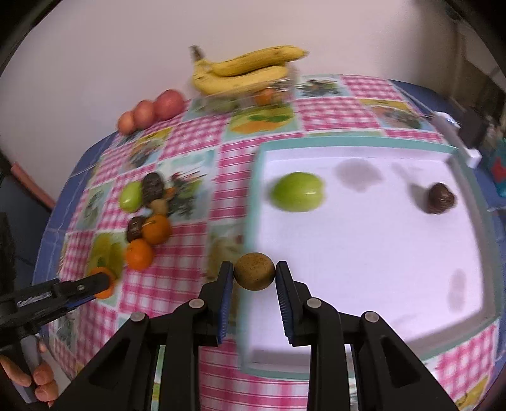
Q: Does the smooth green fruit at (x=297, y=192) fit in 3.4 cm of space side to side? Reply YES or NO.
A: NO
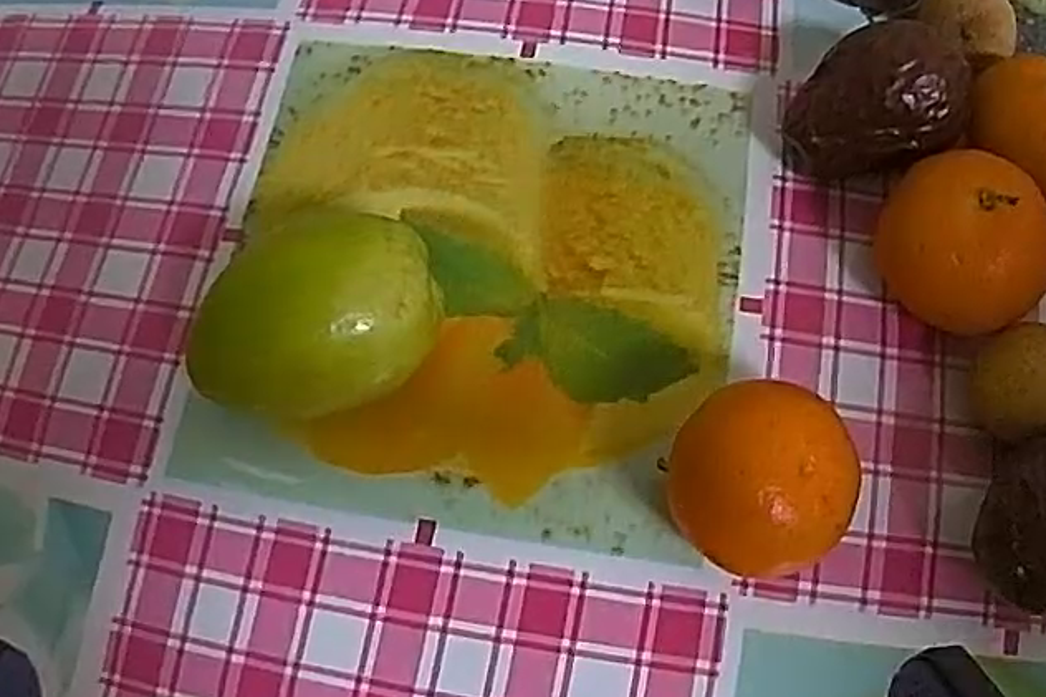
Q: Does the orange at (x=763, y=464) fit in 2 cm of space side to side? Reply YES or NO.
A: NO
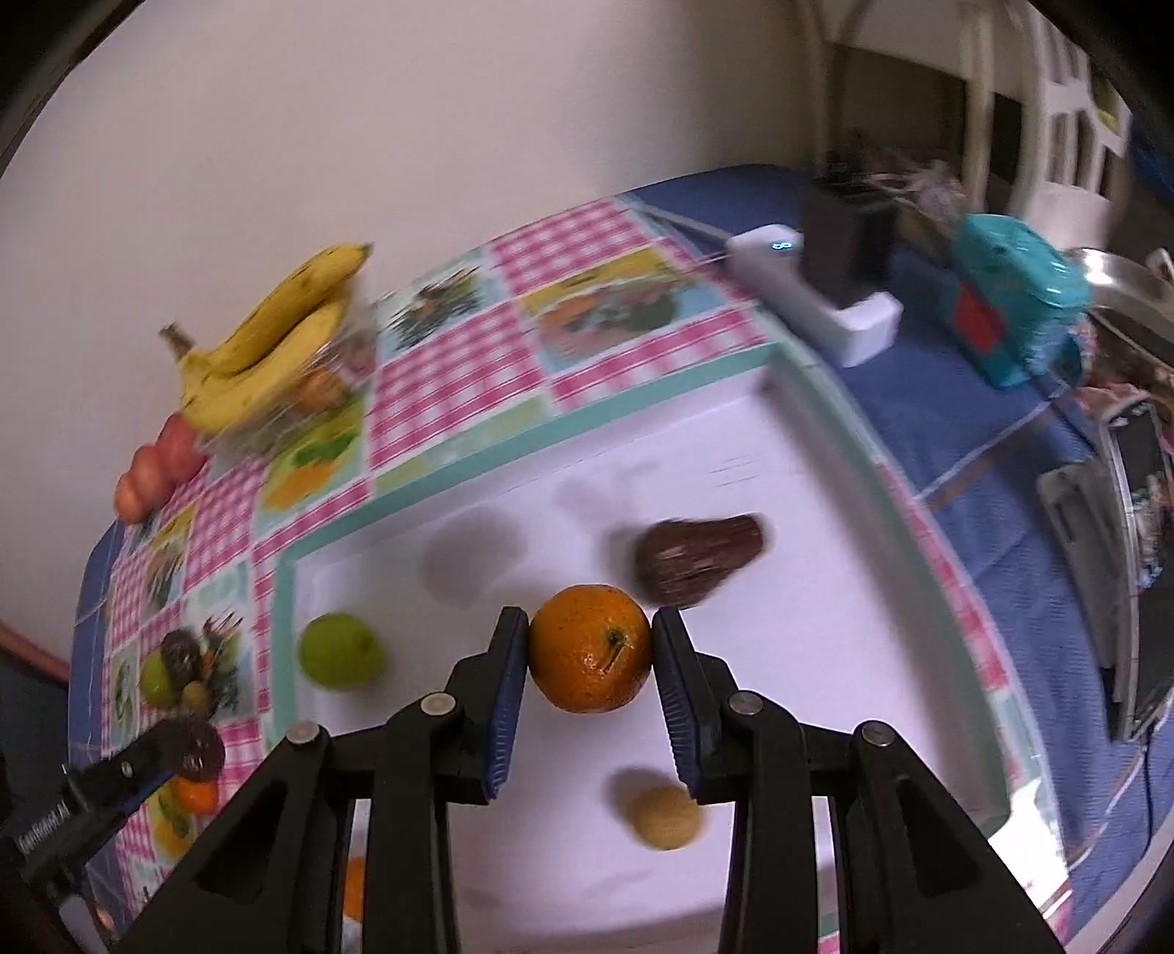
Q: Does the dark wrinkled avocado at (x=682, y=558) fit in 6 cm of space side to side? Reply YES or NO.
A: YES
